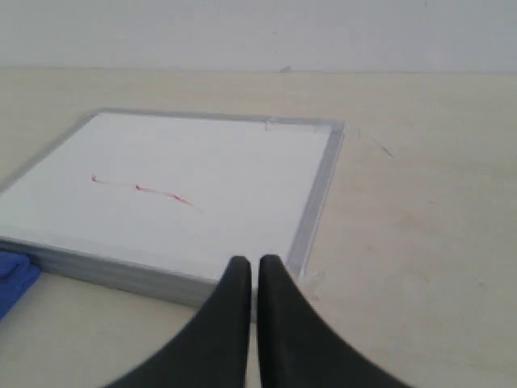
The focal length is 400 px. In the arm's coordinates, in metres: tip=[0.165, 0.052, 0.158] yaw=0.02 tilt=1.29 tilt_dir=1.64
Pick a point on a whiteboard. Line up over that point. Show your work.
Whiteboard: pixel (203, 178)
Spot straight below the gripper: below the image
Gap right in the image ≈ -0.088 m
Gap up in the image ≈ 0.301 m
Image right, in the arm's axes = (cos(yaw), sin(yaw)) = (cos(0.02), sin(0.02)) = (1.000, 0.020)
Image up, in the arm's axes = (-sin(yaw), cos(yaw)) = (-0.020, 1.000)
Move = gap right * image right + gap up * image up = -0.088 * (1.000, 0.020) + 0.301 * (-0.020, 1.000) = (-0.094, 0.299) m
New position = tip + move = (0.165, 0.052) + (-0.094, 0.299) = (0.071, 0.351) m
Length of the move = sqrt((-0.094)^2 + 0.299^2) = 0.313 m
Lined up before the move (within 0.02 m)? 0.313 >= 0.02, so no
